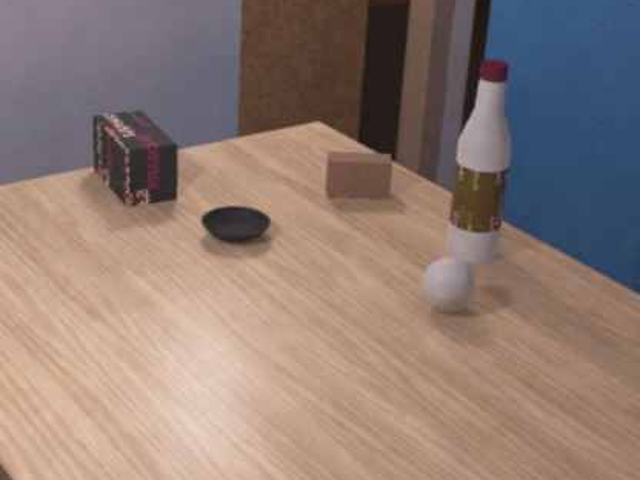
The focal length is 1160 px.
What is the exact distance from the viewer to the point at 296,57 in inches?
114.09

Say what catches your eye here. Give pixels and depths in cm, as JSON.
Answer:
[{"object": "bowl", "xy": [236, 223], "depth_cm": 137.7}, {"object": "box", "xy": [134, 157], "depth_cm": 138.6}, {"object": "ball", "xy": [448, 285], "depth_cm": 119.1}]

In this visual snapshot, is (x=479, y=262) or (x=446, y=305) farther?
(x=479, y=262)

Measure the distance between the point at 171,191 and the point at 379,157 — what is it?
0.870 ft

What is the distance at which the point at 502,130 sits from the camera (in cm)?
126.9

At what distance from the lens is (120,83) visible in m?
1.765

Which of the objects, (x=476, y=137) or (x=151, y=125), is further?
(x=151, y=125)

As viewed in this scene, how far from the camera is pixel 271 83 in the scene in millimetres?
2885

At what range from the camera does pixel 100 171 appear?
148.1 cm

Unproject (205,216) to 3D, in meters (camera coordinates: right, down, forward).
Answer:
(-0.134, -0.028, 1.357)

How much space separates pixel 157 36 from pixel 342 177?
0.478 metres

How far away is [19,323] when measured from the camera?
3.794 ft

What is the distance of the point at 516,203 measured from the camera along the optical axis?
6.260ft

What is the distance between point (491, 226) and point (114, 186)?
0.470 m

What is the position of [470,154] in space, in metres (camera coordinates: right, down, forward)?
(0.166, -0.094, 1.275)

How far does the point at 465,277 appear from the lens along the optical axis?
3.926 feet

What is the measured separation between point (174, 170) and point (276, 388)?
1.407 feet

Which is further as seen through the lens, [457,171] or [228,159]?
[228,159]
